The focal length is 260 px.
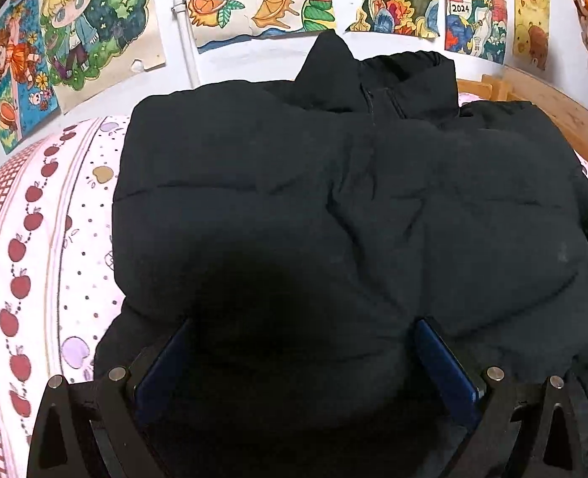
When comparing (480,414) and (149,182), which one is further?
(149,182)

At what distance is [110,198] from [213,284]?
11.4 cm

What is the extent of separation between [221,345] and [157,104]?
7.90 inches

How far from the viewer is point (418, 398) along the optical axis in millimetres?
91

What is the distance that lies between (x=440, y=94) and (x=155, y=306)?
35.9 centimetres

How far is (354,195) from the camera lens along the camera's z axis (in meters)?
0.126

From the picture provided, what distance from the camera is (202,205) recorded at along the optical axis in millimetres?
127

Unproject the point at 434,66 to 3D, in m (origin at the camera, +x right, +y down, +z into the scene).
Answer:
(0.176, -0.224, 0.240)

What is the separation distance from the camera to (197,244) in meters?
0.118

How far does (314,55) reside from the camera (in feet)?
0.709

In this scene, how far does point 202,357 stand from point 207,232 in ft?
0.193

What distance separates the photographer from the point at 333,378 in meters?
0.098

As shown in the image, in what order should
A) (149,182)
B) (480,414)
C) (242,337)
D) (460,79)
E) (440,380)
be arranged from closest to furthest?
1. (480,414)
2. (440,380)
3. (242,337)
4. (149,182)
5. (460,79)

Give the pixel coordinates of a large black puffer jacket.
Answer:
[352,214]

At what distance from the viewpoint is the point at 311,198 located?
0.424 feet

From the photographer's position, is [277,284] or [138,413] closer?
[138,413]

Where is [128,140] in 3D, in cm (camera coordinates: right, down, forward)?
(-12.8, -7.5, 15.9)

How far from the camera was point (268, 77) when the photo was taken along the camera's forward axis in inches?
16.55
